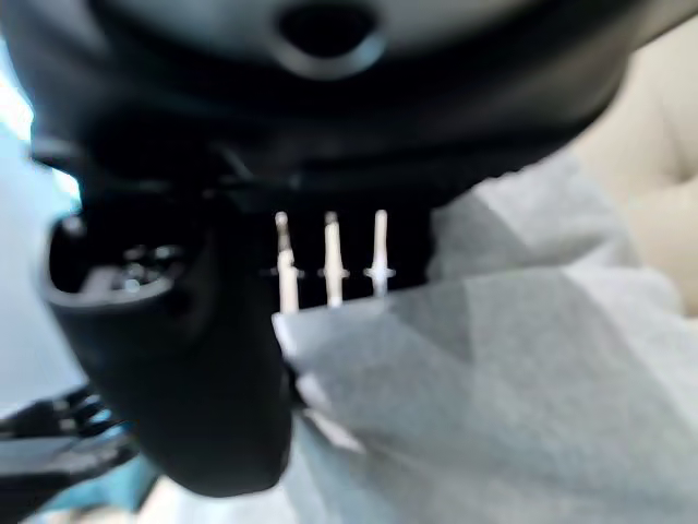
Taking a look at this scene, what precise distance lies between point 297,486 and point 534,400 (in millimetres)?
71

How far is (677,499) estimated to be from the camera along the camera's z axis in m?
0.089

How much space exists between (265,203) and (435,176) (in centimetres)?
3.7

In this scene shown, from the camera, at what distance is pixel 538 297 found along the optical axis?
3.73 inches

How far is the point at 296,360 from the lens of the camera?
104 mm

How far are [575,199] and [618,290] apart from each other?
3.0 centimetres

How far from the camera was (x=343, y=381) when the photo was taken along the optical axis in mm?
105

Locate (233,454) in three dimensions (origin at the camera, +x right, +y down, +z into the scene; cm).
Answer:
(-2.7, 4.3, 7.8)

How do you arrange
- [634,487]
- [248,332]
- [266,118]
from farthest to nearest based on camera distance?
[634,487], [248,332], [266,118]

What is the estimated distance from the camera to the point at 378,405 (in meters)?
0.103

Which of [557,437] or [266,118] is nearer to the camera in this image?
[266,118]

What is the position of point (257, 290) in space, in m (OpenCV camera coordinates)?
(-0.020, 0.004, 0.074)

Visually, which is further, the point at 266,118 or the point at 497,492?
the point at 497,492

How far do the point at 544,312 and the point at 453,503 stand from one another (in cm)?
6.2

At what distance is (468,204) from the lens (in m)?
0.098

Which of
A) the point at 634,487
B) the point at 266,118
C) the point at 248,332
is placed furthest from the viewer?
the point at 634,487

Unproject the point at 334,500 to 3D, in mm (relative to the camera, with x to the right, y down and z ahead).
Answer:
(-4, 64, 93)

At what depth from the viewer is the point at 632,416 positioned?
9.0 cm

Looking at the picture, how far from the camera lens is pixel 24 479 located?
0.237 meters

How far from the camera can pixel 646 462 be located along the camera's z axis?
0.091 m

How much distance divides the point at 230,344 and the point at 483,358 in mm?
72

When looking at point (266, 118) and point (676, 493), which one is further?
point (676, 493)
